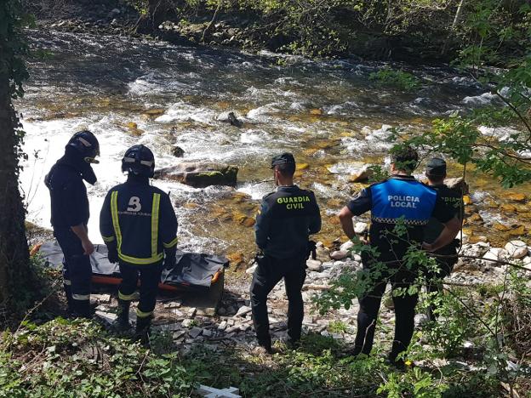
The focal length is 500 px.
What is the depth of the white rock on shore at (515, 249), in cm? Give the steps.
Opposite edges: (504, 249), (528, 249)
True size ≈ 35.4 cm
Apparent size = 528 - 504 = 24 px
Depth = focal length * true size / apparent size = 500 * 35.4 / 24 = 737.5 cm
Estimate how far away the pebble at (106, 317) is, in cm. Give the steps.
Opposite edges: (94, 313), (115, 319)
True size ≈ 23.6 cm
Apparent size = sqrt((115 - 94)^2 + (319 - 313)^2) = 22 px
Depth = focal length * true size / apparent size = 500 * 23.6 / 22 = 536.4 cm
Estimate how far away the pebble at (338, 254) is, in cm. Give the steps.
Opposite edges: (330, 256), (348, 254)
True size ≈ 28.8 cm
Apparent size = sqrt((348 - 330)^2 + (256 - 254)^2) = 18 px
Depth = focal length * true size / apparent size = 500 * 28.8 / 18 = 800.0 cm
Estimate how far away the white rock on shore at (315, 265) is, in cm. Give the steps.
Opposite edges: (306, 265), (322, 265)
True size ≈ 23.0 cm
Apparent size = 322 - 306 = 16 px
Depth = focal length * true size / apparent size = 500 * 23.0 / 16 = 718.8 cm
